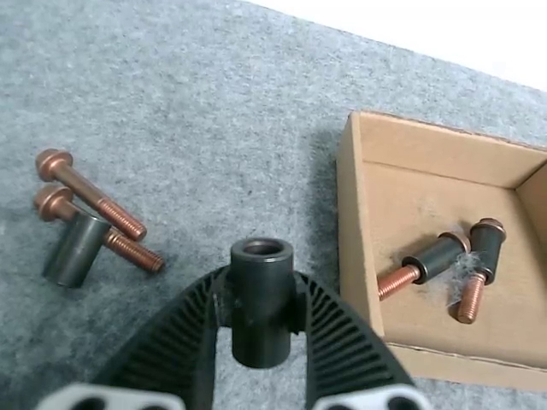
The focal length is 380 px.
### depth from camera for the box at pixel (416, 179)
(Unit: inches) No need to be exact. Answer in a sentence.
The box at pixel (416, 179) sits 11 inches from the camera.

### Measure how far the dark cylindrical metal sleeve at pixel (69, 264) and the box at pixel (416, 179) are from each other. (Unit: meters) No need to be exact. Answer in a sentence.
The box at pixel (416, 179) lies at a distance from the dark cylindrical metal sleeve at pixel (69, 264) of about 0.22 meters.

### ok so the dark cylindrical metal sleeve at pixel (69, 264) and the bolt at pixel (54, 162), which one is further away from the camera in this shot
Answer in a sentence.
Of the dark cylindrical metal sleeve at pixel (69, 264) and the bolt at pixel (54, 162), the one with the larger depth is the bolt.

